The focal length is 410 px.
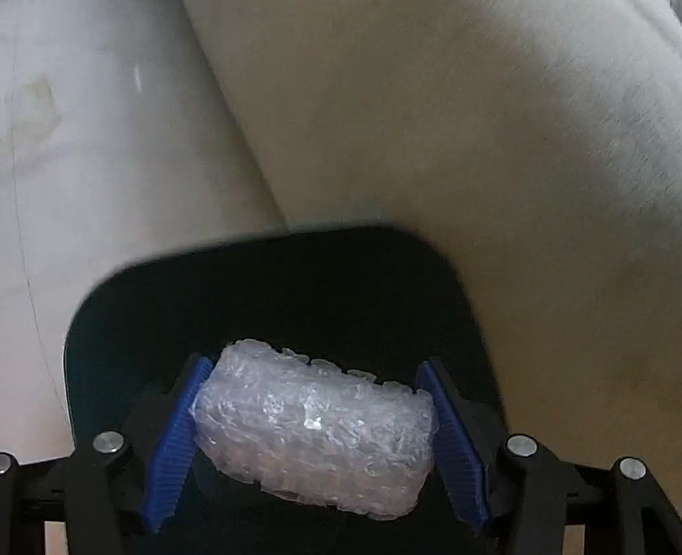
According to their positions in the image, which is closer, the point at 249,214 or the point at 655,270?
the point at 655,270

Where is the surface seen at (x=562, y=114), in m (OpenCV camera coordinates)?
(0.094, -0.067, 0.144)

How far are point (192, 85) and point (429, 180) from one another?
0.493 meters

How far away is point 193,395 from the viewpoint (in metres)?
0.096

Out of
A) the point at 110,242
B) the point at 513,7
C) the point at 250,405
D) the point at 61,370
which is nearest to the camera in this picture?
the point at 250,405

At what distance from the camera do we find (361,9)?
0.209 meters

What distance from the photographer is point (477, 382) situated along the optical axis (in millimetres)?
228

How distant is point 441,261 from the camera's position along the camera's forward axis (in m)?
0.226

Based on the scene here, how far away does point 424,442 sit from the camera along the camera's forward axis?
94 millimetres

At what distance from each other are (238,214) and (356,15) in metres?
0.334

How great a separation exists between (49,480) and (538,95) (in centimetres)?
20.7

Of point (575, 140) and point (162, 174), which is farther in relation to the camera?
point (162, 174)

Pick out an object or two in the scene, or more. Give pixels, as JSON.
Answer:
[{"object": "black bin", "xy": [277, 297]}]

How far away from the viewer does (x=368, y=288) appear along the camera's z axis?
0.247 meters

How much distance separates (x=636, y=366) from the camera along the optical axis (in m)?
0.136

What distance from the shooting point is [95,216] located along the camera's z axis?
0.450 m

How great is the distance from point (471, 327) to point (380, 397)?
139mm

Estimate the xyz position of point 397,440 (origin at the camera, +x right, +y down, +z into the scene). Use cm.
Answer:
(1.4, 3.9, 9.3)
